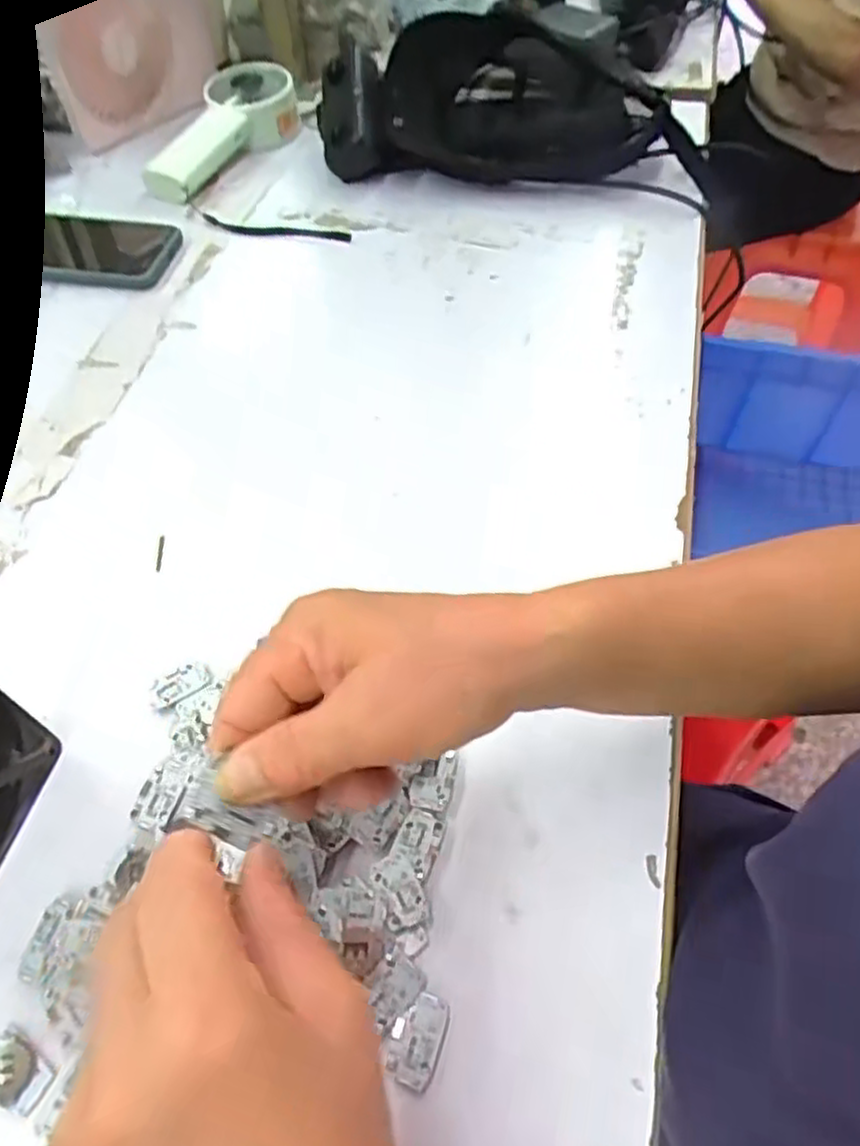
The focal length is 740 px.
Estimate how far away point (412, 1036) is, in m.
0.276
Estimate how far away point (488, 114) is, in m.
0.590
